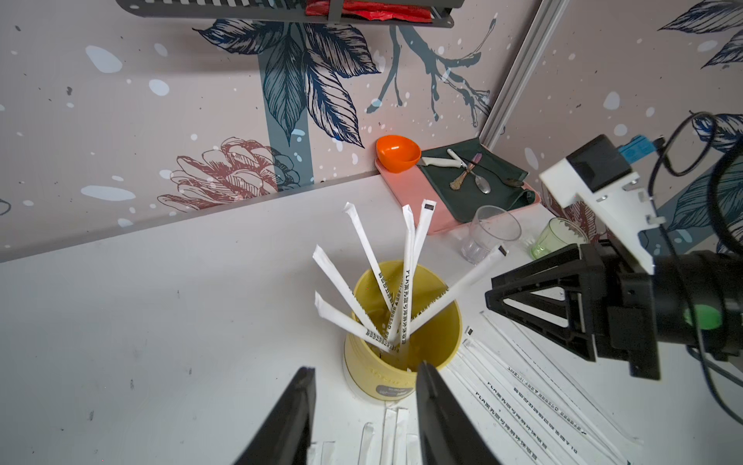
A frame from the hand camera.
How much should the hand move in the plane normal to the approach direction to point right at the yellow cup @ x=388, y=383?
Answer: Right: 2.1 centimeters, then down: 15.6 centimeters.
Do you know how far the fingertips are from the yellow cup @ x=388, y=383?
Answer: ~18.7 centimeters.
